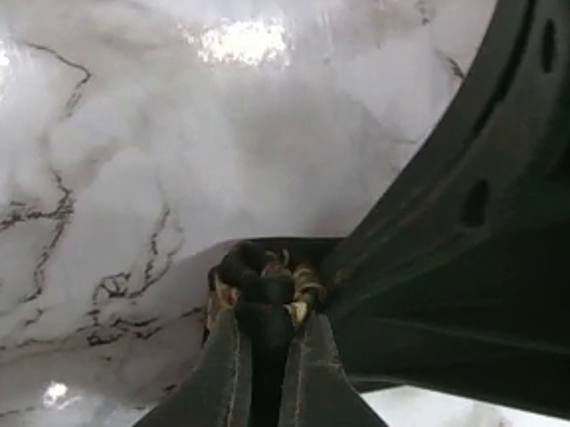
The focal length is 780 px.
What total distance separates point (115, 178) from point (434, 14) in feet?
0.379

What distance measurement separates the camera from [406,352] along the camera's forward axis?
17.5 cm

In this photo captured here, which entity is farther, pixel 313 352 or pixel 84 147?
pixel 84 147

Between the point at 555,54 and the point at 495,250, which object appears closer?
the point at 555,54

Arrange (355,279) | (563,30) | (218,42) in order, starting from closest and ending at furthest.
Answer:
(563,30) → (355,279) → (218,42)

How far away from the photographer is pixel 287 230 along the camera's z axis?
204 mm

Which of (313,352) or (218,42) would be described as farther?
(218,42)

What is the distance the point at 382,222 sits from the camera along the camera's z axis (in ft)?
0.533

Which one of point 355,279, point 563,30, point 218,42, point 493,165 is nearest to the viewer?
point 563,30

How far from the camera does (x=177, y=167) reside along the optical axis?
18.5cm

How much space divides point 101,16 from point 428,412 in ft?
0.495

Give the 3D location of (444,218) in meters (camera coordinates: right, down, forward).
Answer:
(0.029, 0.001, 0.141)

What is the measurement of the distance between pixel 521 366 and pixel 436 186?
0.161 ft

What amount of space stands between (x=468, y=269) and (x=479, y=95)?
0.111ft

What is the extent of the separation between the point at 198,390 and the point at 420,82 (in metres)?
0.154

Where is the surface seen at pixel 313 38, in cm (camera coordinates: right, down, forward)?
(0.8, -4.7, 20.8)

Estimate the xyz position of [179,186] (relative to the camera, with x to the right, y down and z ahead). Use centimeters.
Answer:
(-2.5, -0.6, 18.5)

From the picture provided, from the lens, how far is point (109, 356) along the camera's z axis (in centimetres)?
17.6

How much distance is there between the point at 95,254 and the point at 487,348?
8.9 cm

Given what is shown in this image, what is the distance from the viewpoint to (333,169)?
0.213 m

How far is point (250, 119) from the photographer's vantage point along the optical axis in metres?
0.197

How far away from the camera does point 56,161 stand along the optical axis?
0.548 ft

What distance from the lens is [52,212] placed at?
6.58 inches
